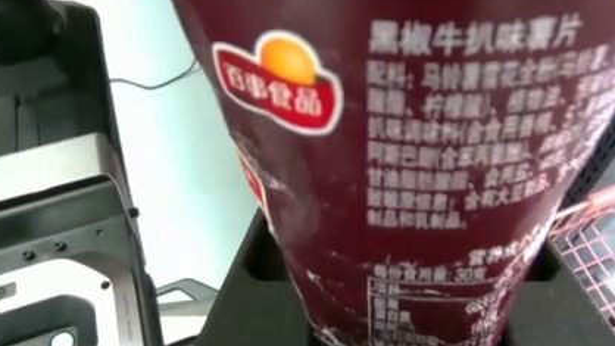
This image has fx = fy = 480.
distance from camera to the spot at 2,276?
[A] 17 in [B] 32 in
A
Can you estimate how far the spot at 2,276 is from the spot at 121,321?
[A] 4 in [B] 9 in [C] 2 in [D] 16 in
A
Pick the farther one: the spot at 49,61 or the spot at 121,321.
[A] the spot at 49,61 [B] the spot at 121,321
A
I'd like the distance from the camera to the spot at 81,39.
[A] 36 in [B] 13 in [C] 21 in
C
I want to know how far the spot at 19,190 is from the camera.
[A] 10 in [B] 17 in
B
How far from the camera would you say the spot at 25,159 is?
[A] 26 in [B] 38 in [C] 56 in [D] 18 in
D
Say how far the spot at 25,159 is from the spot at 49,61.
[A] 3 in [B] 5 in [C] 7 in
B
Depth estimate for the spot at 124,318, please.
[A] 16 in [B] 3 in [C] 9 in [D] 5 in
A
